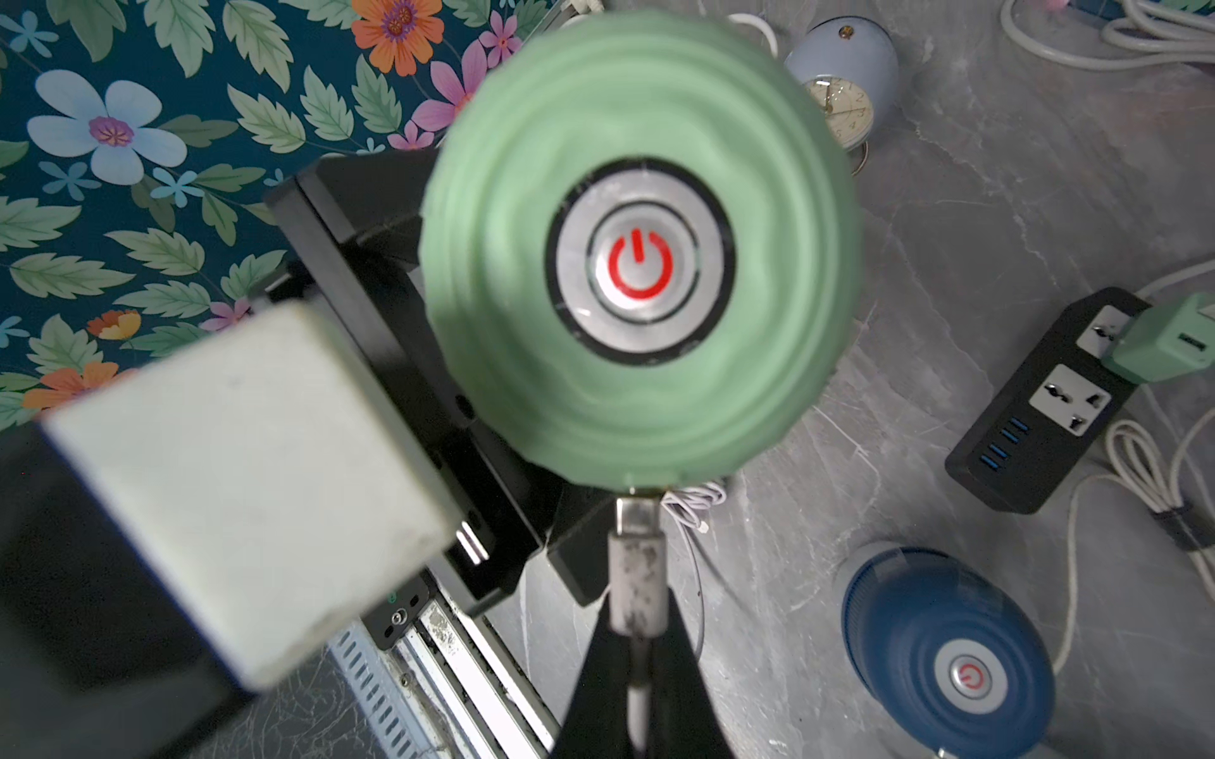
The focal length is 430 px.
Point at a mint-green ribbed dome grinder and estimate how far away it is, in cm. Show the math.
Position in the image: (643, 235)
Opposite edges: (423, 270), (858, 229)
Apparent size = √((858 - 423)² + (270 - 229)²) = 437 px
True size ≈ 7.4 cm
Distance = focal length · true size / apparent size = 430 · 7.4 / 437 = 7.3 cm
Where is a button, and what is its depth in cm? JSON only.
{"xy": [968, 670], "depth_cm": 20.2}
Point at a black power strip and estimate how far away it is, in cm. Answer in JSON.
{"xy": [1060, 399], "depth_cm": 28.4}
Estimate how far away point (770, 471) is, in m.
0.348
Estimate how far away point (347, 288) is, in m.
0.104
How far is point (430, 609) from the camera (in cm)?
39.5
